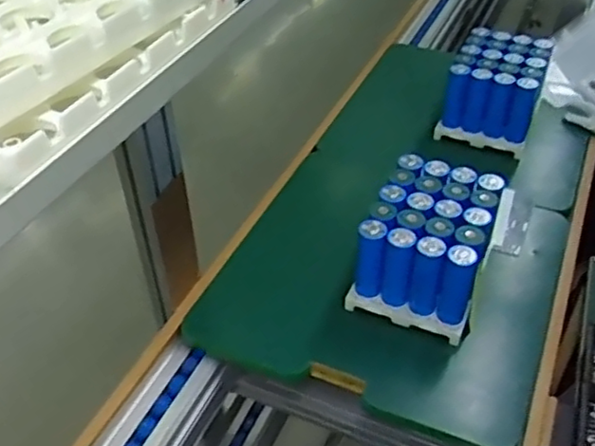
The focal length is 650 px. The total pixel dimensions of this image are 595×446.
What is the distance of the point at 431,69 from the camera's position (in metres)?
1.264

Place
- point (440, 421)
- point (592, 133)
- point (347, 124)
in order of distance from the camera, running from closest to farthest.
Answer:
point (440, 421), point (592, 133), point (347, 124)

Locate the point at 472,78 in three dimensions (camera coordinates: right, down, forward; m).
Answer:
(0.330, -0.273, 1.228)

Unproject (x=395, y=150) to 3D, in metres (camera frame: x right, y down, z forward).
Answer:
(0.206, -0.153, 1.375)

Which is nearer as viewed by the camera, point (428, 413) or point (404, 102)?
point (428, 413)

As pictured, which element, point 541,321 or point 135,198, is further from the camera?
point 541,321

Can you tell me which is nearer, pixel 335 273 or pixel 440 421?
pixel 440 421

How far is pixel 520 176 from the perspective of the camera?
1.302 metres

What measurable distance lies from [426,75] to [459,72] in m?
0.066

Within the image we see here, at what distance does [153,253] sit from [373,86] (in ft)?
2.122

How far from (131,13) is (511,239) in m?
0.828

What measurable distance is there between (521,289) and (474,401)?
0.798 feet

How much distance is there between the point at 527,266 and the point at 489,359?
0.206 m

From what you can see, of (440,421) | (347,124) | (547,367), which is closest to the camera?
(440,421)

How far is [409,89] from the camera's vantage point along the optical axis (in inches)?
51.93

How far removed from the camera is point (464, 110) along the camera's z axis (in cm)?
127.7

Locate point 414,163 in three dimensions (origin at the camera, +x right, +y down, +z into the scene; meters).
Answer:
(0.183, -0.093, 1.021)

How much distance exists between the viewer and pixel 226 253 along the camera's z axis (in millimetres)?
1068

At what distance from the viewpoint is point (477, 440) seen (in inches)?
32.84

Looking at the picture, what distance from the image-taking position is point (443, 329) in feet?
3.079

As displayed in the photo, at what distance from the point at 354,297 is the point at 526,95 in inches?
20.49

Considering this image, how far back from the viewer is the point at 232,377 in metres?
1.077

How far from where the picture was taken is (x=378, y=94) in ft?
4.440
